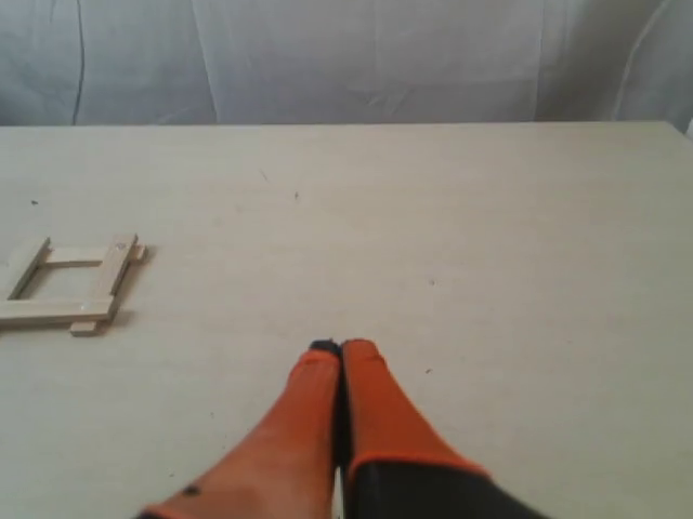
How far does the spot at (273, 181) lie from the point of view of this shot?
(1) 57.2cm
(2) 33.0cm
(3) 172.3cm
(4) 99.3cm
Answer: 1
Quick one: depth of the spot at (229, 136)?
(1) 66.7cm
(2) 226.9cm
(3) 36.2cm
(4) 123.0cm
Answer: 1
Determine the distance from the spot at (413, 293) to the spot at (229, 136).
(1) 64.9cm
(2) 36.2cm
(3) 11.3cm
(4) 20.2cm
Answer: 2
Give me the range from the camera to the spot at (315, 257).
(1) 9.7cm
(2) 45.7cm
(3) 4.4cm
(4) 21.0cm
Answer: 2
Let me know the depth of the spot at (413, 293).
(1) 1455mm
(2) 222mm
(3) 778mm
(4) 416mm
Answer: 4
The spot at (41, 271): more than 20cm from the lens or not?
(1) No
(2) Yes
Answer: 2
